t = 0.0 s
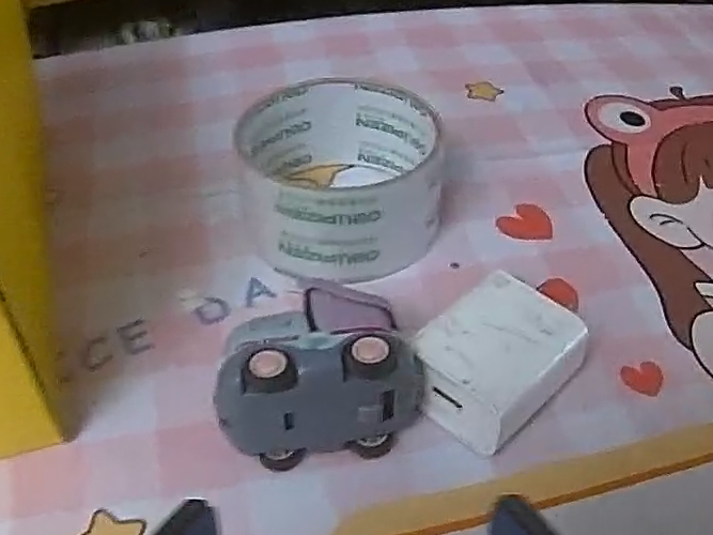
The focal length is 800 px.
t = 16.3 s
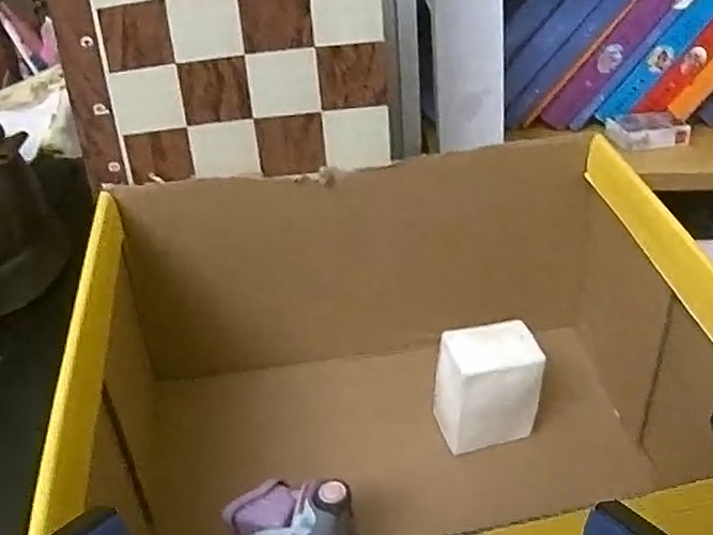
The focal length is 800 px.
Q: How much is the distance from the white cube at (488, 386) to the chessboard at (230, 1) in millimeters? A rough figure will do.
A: approximately 200 millimeters
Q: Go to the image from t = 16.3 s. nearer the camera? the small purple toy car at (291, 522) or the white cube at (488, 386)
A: the small purple toy car
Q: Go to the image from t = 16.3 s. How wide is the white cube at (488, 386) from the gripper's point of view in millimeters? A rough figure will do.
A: approximately 50 millimeters
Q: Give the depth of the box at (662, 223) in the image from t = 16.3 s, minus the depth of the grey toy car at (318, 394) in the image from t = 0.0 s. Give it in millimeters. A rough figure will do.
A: 74 millimeters
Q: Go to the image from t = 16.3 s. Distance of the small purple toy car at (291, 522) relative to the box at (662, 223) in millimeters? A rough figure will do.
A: approximately 189 millimeters
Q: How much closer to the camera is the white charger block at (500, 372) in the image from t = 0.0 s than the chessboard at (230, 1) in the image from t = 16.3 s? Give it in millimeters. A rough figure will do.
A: 71 millimeters
